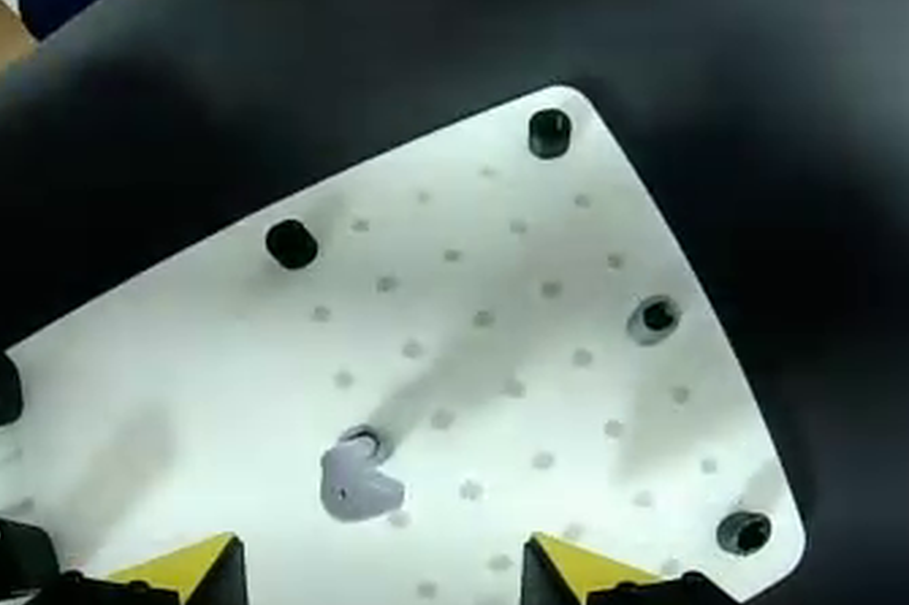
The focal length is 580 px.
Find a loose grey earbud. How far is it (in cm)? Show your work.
Pixel: (356, 478)
Edge pixels: (320, 495), (382, 467)
Span in pixels = √((382 - 320)² + (495 - 467)²) = 68 px
Actual span ≈ 1.4 cm
Distance from the camera = focal length · actual span / span in pixels = 580 · 1.4 / 68 = 11.9 cm
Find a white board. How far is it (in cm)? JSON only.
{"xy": [489, 305], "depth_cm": 15.2}
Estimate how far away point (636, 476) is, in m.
0.136
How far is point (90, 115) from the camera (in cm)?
21.0
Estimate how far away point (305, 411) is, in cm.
15.4
